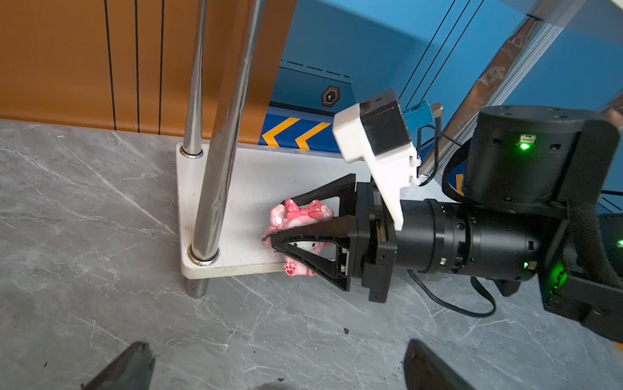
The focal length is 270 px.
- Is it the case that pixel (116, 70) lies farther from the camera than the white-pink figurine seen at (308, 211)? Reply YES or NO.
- YES
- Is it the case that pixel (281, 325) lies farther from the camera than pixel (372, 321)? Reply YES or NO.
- NO
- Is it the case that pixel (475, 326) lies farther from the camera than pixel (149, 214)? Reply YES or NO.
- YES
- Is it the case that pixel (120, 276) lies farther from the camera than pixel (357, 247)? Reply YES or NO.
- YES
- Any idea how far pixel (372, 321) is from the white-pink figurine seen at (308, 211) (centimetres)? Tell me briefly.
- Looks like 18.8 cm.
